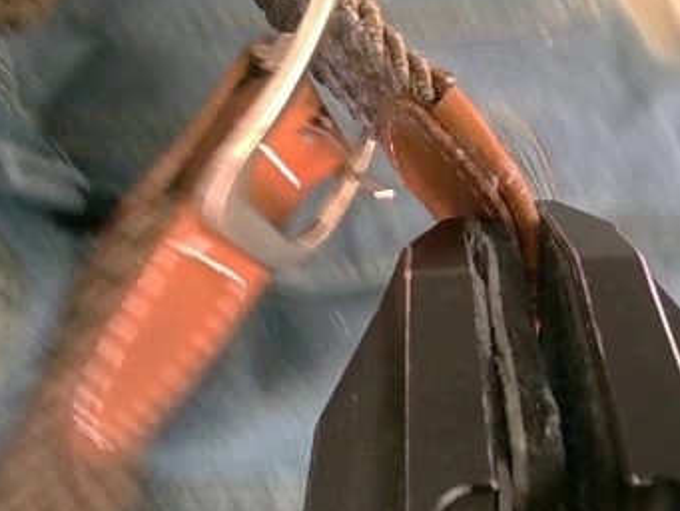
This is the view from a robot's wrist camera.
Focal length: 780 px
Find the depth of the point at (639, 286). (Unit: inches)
3 inches
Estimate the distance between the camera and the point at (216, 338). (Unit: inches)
5 inches
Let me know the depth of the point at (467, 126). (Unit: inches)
3 inches
